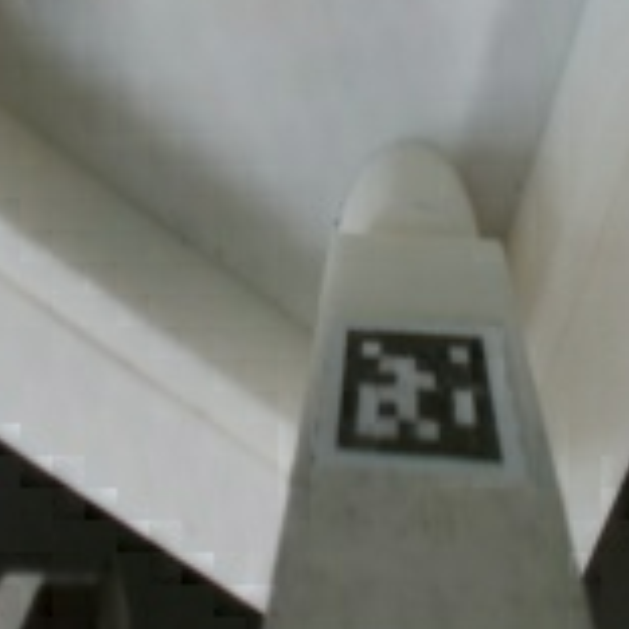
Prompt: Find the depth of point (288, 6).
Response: Approx. 0.133 meters

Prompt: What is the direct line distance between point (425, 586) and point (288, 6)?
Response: Approx. 0.088 meters

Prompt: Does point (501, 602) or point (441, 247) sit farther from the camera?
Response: Point (441, 247)

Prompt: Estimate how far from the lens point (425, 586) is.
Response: Approx. 0.064 meters

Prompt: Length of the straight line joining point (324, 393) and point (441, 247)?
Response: Approx. 0.035 meters

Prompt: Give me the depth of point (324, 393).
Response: Approx. 0.086 meters

